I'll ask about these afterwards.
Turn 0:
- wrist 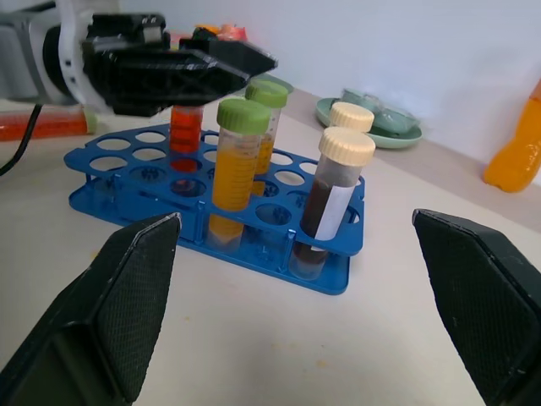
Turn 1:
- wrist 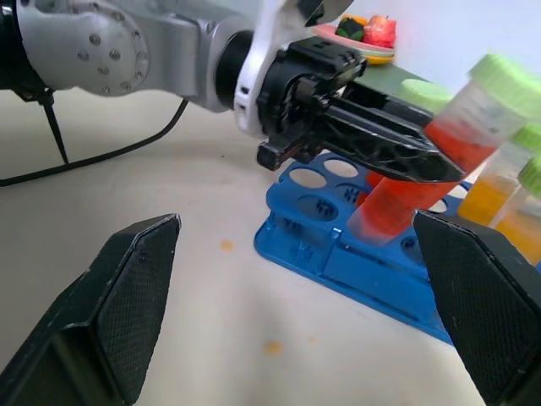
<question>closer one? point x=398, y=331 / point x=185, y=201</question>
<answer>Point x=398, y=331</answer>
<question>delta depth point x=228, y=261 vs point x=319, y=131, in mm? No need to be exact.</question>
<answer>Around 46 millimeters</answer>
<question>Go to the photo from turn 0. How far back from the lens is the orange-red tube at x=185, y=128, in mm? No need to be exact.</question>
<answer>Around 297 millimeters</answer>
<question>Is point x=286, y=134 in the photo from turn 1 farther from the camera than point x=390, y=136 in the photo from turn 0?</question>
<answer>No</answer>
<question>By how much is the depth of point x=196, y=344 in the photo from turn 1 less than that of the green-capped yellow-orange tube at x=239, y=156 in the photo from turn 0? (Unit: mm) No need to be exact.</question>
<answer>53 millimeters</answer>
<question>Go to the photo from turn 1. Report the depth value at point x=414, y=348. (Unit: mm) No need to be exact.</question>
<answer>Around 194 millimeters</answer>
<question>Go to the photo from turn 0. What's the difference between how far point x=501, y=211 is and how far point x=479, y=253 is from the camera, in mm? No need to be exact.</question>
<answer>Around 372 millimeters</answer>
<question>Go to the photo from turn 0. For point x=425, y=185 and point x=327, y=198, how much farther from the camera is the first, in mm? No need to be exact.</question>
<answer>Around 246 millimeters</answer>
